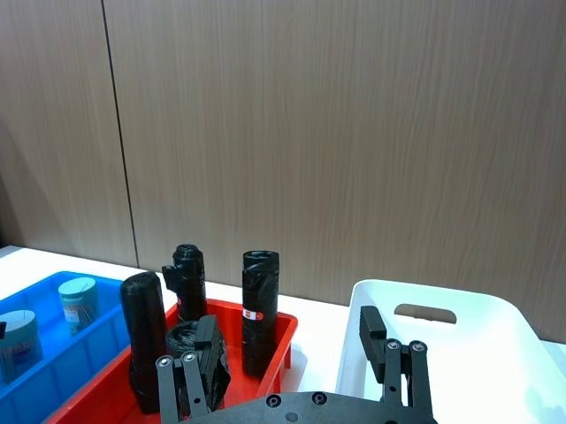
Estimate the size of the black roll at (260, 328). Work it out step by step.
Actual size ≈ 16.2 cm
Edge pixels: (260, 251), (260, 376)
Apparent size = 376 - 251 = 125 px
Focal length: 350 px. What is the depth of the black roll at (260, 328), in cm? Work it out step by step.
Distance = focal length × actual size / apparent size = 350 × 16.2 / 125 = 45.4 cm
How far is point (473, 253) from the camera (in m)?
0.520
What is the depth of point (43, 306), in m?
0.545
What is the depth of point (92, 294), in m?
0.510
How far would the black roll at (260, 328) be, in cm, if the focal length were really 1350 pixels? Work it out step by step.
Distance = focal length × actual size / apparent size = 1350 × 16.2 / 125 = 175.0 cm
